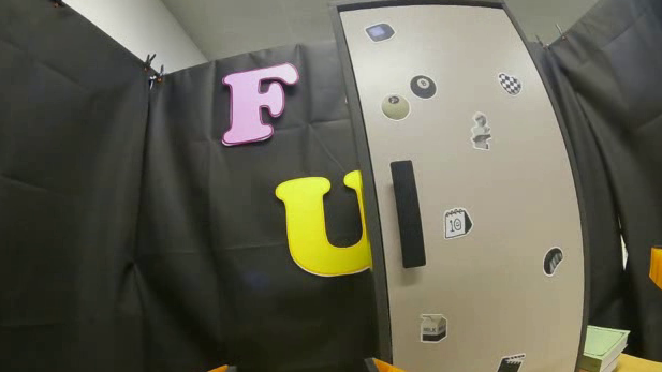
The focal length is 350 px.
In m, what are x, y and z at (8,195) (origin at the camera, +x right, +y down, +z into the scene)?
(-0.885, 0.018, 0.622)

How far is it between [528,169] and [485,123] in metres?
0.12

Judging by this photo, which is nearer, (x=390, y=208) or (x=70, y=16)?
(x=390, y=208)

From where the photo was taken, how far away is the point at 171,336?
38.24 inches

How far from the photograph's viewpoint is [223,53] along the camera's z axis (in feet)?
10.50

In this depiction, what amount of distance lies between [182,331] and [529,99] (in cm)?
123.1

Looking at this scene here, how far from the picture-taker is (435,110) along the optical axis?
573mm

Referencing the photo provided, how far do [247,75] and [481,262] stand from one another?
116.0 cm

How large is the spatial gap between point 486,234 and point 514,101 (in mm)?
293

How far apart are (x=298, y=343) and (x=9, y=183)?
1031mm

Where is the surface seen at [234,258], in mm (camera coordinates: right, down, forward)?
(-306, 265, 1036)

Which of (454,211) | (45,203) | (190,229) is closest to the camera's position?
(454,211)

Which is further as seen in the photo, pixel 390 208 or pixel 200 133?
pixel 200 133

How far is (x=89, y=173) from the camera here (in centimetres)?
96.7

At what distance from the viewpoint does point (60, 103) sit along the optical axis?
2.852 ft

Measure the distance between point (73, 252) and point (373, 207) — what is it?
91.8 cm

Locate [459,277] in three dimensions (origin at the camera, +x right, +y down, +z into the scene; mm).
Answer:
(216, 168, 519)

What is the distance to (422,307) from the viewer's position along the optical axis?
1.681 ft

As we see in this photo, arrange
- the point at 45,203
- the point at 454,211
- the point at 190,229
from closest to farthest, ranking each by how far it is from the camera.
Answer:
the point at 454,211
the point at 45,203
the point at 190,229

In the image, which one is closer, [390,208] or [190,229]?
[390,208]

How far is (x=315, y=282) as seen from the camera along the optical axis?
3.237 feet

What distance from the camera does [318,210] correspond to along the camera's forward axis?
1.05 m

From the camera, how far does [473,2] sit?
61.1cm
